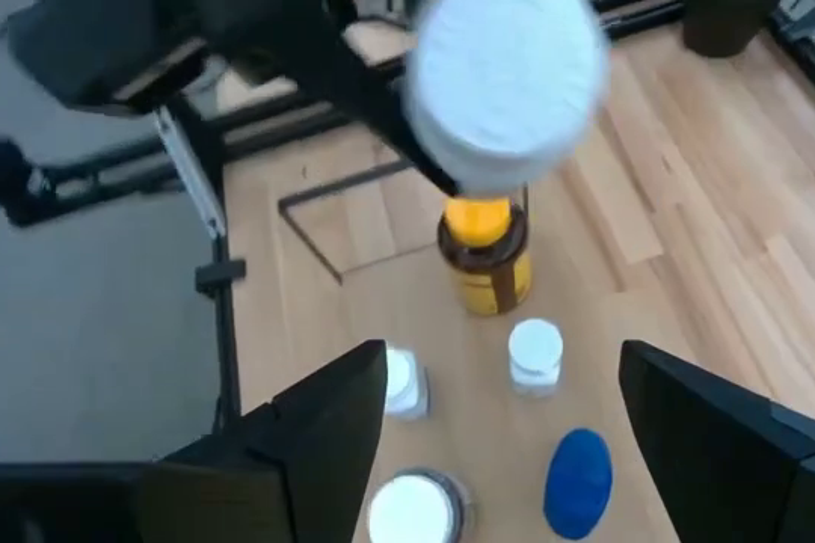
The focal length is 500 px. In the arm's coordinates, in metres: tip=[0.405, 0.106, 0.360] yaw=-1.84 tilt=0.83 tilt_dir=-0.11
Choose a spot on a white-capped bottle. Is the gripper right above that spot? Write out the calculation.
White-capped bottle: at (535, 337)
Where the gripper would land: (543, 473)
Error right in the picture ≈ 0.001 m
Error up in the picture ≈ 0.088 m
Picture right, in the arm's axes = (cos(yaw), sin(yaw)) = (cos(-1.84), sin(-1.84)) = (-0.266, -0.964)
Picture up, in the arm's axes = (-sin(yaw), cos(yaw)) = (0.964, -0.266)
Move = error right × picture right + error up × picture up = 0.001 × (-0.266, -0.964) + 0.088 × (0.964, -0.266) = (0.085, -0.024) m
Goal = tip + move = (0.405, 0.106) + (0.085, -0.024) = (0.490, 0.082) m
Distance to move = √(0.085² + (-0.024)²) = 0.088 m
Lined up (within 0.02 m)? 0.088 ≥ 0.02, so no
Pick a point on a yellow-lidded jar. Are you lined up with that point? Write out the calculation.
Yellow-lidded jar: at (485, 228)
Where the gripper would land: (543, 473)
Error right in the picture ≈ -0.029 m
Error up in the picture ≈ 0.153 m
Picture right, in the arm's axes = (cos(yaw), sin(yaw)) = (cos(-1.84), sin(-1.84)) = (-0.266, -0.964)
Picture up, in the arm's axes = (-sin(yaw), cos(yaw)) = (0.964, -0.266)
Move = error right × picture right + error up × picture up = -0.029 × (-0.266, -0.964) + 0.153 × (0.964, -0.266) = (0.155, -0.013) m
Goal = tip + move = (0.405, 0.106) + (0.155, -0.013) = (0.560, 0.093) m
Distance to move = √(0.155² + (-0.013)²) = 0.156 m
Lined up (within 0.02 m)? 0.156 ≥ 0.02, so no
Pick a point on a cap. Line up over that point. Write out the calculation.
Cap: at (411, 507)
Where the gripper would land: (543, 473)
Error right in the picture ≈ -0.078 m
Error up in the picture ≈ -0.028 m
Picture right, in the arm's axes = (cos(yaw), sin(yaw)) = (cos(-1.84), sin(-1.84)) = (-0.266, -0.964)
Picture up, in the arm's axes = (-sin(yaw), cos(yaw)) = (0.964, -0.266)
Move = error right × picture right + error up × picture up = -0.078 × (-0.266, -0.964) + (-0.028) × (0.964, -0.266) = (-0.006, 0.083) m
Goal = tip + move = (0.405, 0.106) + (-0.006, 0.083) = (0.399, 0.189) m
Distance to move = √((-0.006)² + 0.083²) = 0.083 m
Lined up to begin with (within 0.02 m)? 0.083 ≥ 0.02, so no
